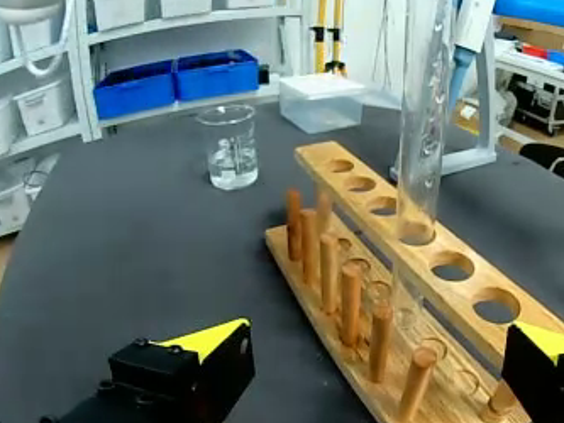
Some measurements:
[request] Find the real distance, not the image one, between the surface at <456, 87> and the surface at <358, 412>.
Options: 14 centimetres | 29 centimetres
[reply] 29 centimetres
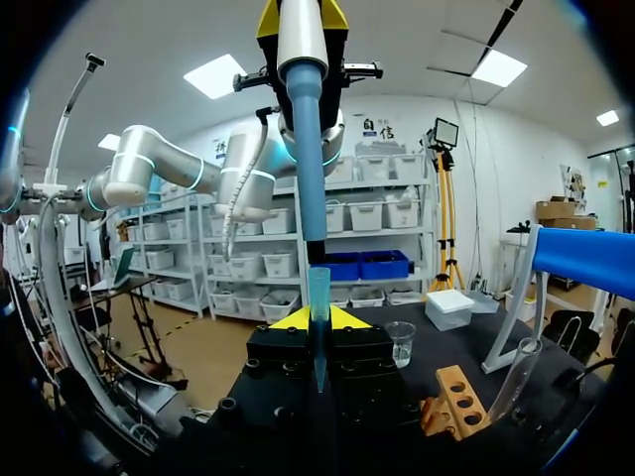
[request] Find the real distance, not the image one, between the surface at <284, 210> and the surface at <468, 170>.
Options: 856 centimetres | 222 centimetres | 436 centimetres | 1681 centimetres
[reply] 222 centimetres
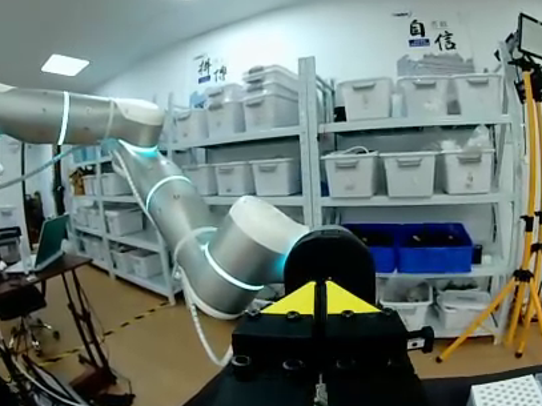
[request] Find the real distance, not the image one, between the surface at <200, 104> and the surface at <245, 266>.
Options: 124 centimetres | 531 centimetres | 257 centimetres
[reply] 257 centimetres
